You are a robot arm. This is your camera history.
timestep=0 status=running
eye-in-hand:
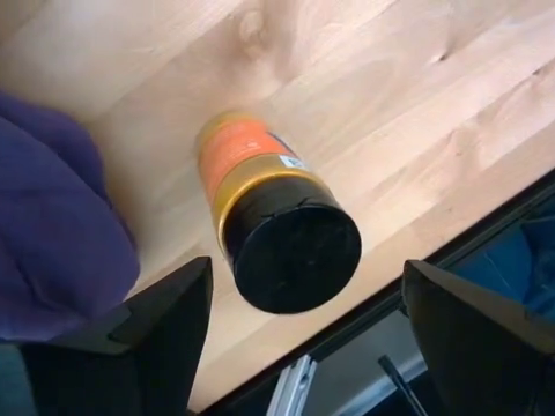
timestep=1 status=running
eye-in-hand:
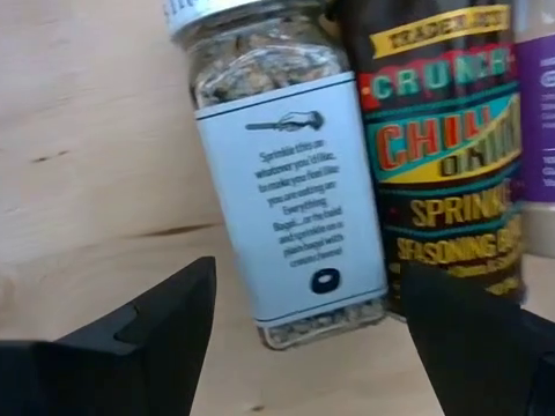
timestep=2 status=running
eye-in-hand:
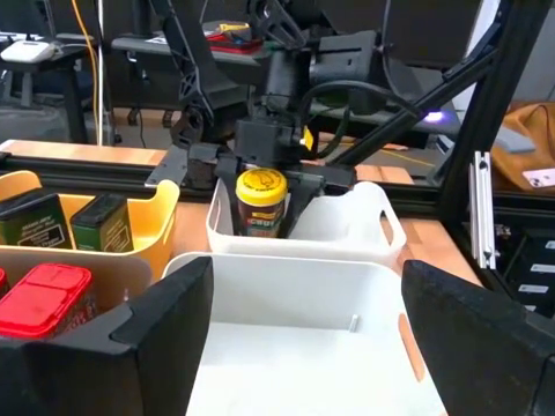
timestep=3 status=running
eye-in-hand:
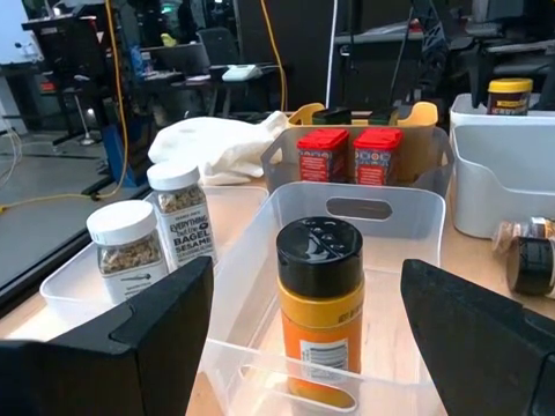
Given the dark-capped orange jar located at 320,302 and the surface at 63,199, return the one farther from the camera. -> the surface at 63,199
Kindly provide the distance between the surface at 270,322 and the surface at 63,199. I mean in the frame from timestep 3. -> Looks like 308.5 centimeters.
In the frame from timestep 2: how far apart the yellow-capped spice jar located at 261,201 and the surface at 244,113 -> Somewhere around 19.2 centimeters.
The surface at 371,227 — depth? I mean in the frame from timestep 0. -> Its depth is about 27.4 centimeters.
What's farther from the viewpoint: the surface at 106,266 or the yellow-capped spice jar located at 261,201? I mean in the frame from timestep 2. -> It would be the yellow-capped spice jar located at 261,201.
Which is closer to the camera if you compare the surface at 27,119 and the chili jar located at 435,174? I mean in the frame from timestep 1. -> I'd say the chili jar located at 435,174.
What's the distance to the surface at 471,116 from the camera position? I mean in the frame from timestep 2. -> 48.6 centimeters or so.
